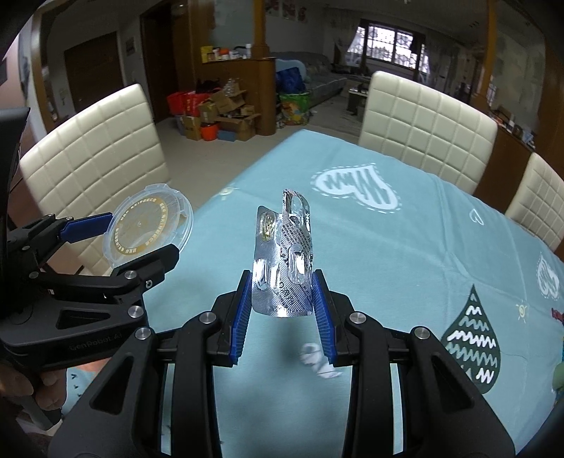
Depth-wise, of the blue tablecloth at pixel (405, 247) and the empty pill blister pack, the nearer is the empty pill blister pack.
To fit around the empty pill blister pack, the fingers should spread 3.3 cm.
The length of the empty pill blister pack is about 5.9 cm.
